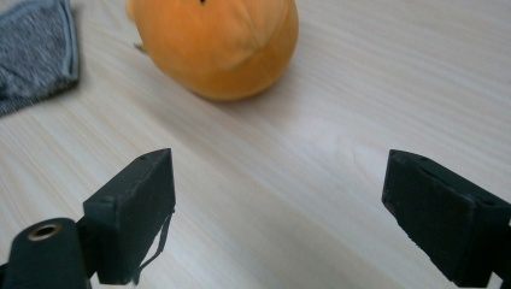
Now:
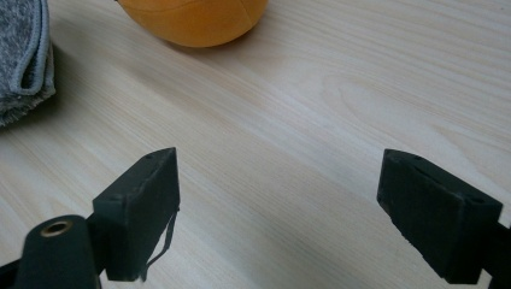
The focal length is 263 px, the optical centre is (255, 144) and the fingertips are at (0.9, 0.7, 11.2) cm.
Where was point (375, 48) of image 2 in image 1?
[388, 111]
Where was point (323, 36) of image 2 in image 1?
[339, 94]
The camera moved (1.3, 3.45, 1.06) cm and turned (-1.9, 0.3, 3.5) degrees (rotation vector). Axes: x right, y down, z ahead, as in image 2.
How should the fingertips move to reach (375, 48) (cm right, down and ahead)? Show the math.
Match in image 1: (388, 111)
Lens distortion: small
Without the rotation = (388, 111) rotated by (1.9, -0.3, -3.5) degrees = (384, 94)
Shift in y = 94 - 48 = 46 px
Pixels from centre = 94 - 144 = -50 px
Depth = (focal length * move down - pixels from centre * move ahead) / shift = (263 * 3.45 - (-50) * 1.06) / 46 = (907.35 - (-53)) / 46 = 960.35 / 46 = 20.9 cm
Right of the camera ~ 9.7 cm
Down from the camera ~ -7.7 cm
Offset = (right, down, depth) - fingertips = (9.7, -7.7, 20.9) - (0.9, 0.7, 11.2) = (8.8, -8.4, 9.7) cm
Is that point where the fingertips would close? no
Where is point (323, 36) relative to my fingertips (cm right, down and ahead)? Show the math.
Match in image 1: (339, 94)
Lens distortion: small
Without the rotation = (339, 94) rotated by (1.9, -0.3, -3.5) degrees = (335, 80)
Shift in y = 80 - 36 = 44 px
Pixels from centre = 80 - 144 = -64 px
Depth = (focal length * move down - pixels from centre * move ahead) / shift = (263 * 3.45 - (-64) * 1.06) / 44 = (907.35 - (-67.84)) / 44 = 975.19 / 44 = 22.2 cm
Right of the camera = (x - centre x) * depth / focal length = (323 - 255) * 22.2 / 263 = 5.7 cm
Down from the camera = (y - centre y) * depth / focal length = (36 - 144) * 22.2 / 263 = -9.1 cm
Offset = (right, down, depth) - fingertips = (5.7, -9.1, 22.2) - (0.9, 0.7, 11.2) = (4.8, -9.8, 11.0) cm
Is that point where the fingertips would close? no
